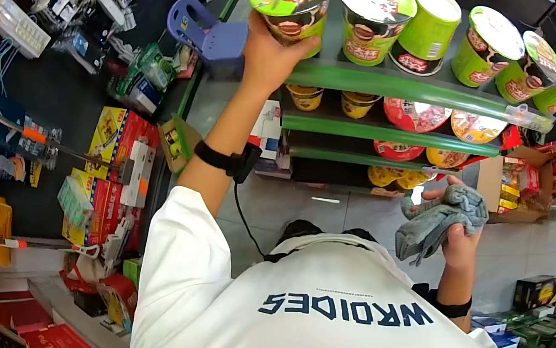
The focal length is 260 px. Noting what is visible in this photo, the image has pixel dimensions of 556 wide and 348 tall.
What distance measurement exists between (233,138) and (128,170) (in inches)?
44.41

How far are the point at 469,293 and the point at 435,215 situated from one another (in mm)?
202

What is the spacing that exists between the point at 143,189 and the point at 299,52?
1299 millimetres

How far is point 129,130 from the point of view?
1.243 meters

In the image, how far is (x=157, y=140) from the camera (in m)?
1.470

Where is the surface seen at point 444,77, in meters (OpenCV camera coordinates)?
(0.323, -0.188, 0.407)

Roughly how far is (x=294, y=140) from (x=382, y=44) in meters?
0.617

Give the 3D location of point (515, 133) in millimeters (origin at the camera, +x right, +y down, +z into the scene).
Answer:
(702, -103, 524)

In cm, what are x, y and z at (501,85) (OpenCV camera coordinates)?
(44.7, -17.2, 35.4)

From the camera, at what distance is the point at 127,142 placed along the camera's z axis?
1252mm

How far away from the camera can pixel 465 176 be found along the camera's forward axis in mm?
1339

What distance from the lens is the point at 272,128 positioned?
1.074 metres

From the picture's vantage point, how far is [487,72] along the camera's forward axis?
0.312m

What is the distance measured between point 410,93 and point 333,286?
0.395m

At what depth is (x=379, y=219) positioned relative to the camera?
53.65 inches

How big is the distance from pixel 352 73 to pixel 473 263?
0.402 m

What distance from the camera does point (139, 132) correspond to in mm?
1335

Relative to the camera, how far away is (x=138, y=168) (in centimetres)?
129.5
